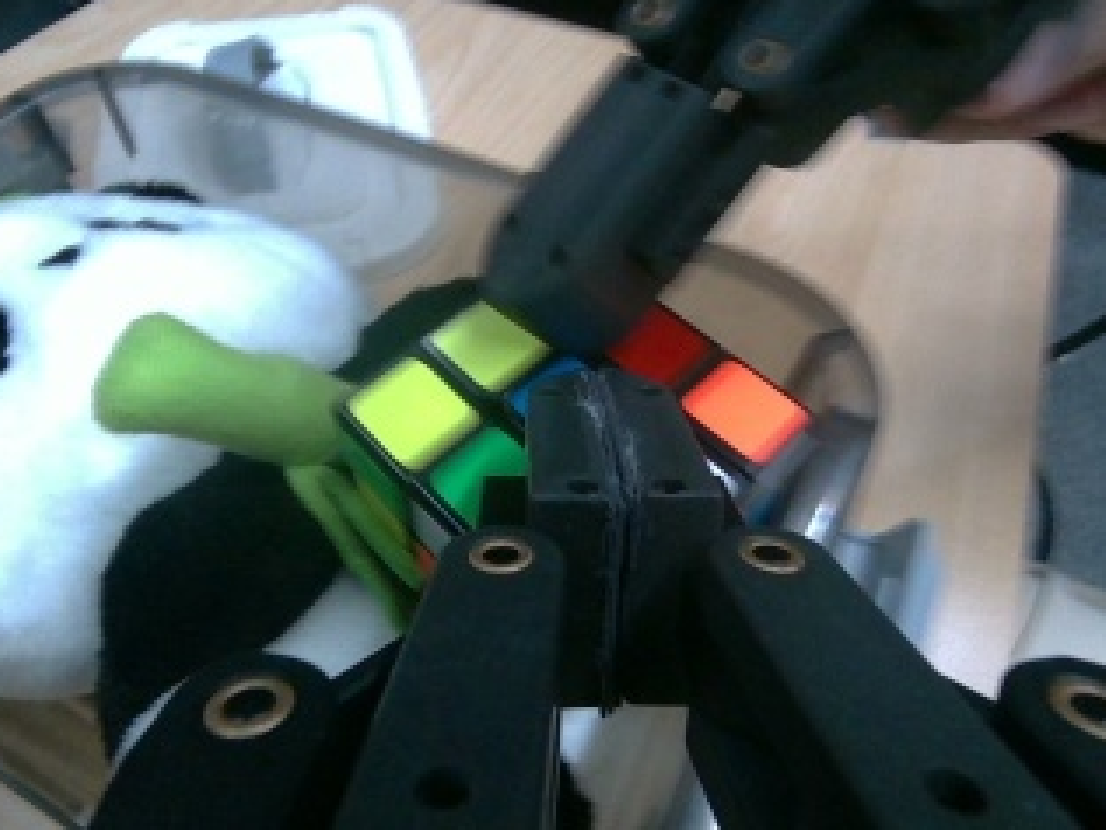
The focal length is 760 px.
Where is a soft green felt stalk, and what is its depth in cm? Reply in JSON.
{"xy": [197, 390], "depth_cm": 11.9}
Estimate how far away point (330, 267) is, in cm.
20.1
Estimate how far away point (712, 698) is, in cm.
7.5
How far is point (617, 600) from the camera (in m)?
0.081
